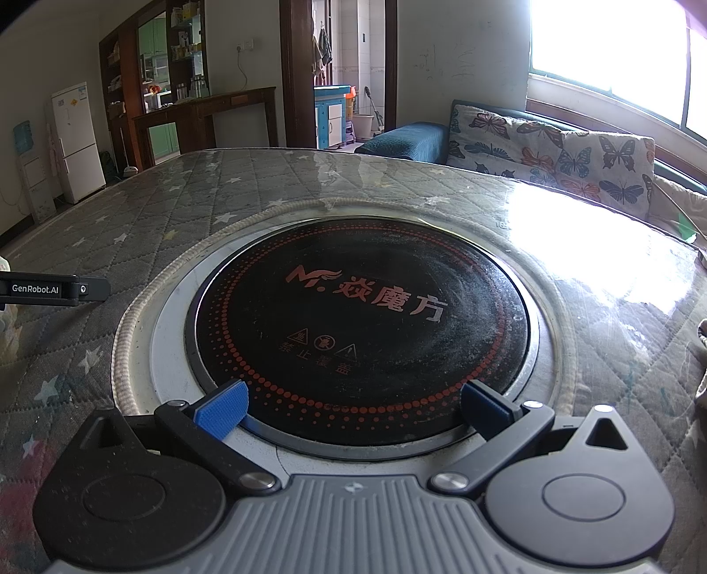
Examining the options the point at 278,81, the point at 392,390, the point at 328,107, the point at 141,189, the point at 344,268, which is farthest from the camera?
the point at 328,107

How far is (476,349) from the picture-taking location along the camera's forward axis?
18.1 cm

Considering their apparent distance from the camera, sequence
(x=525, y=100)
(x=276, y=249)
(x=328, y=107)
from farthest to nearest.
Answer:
(x=328, y=107), (x=525, y=100), (x=276, y=249)

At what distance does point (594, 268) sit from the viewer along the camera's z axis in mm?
246

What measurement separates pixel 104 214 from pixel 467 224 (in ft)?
1.592

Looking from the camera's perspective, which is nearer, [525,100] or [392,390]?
[392,390]

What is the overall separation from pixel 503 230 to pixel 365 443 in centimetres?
25.2

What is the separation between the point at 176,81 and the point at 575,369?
3.585 metres

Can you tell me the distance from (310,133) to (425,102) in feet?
3.233

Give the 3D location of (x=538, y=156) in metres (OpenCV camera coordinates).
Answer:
(0.894, -0.732, 1.305)

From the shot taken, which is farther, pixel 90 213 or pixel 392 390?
pixel 90 213

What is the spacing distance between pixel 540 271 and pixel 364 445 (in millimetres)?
202

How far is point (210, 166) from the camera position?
49.2 centimetres

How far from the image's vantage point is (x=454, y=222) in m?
0.306

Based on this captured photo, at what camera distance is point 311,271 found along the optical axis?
0.789ft

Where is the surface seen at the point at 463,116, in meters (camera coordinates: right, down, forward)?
(0.556, -0.971, 1.418)

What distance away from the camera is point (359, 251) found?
263mm

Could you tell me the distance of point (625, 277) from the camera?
236 mm

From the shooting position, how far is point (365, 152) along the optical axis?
1103 millimetres

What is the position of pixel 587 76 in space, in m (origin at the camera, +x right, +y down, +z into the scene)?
(1.621, -1.604, 1.426)

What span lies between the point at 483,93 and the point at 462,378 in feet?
6.246

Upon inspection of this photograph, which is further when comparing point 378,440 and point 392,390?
point 392,390

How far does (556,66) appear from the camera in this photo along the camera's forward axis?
1502mm
